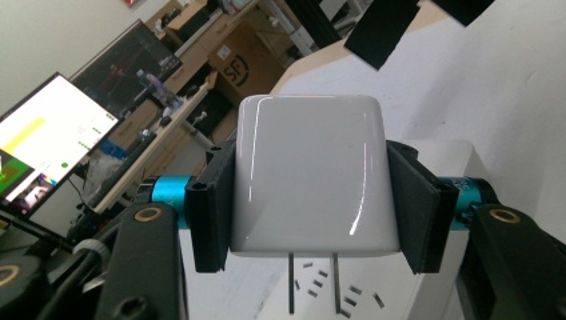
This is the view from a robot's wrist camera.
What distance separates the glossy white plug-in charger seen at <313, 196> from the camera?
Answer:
2.9 in
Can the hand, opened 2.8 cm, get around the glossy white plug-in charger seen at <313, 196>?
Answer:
Nope
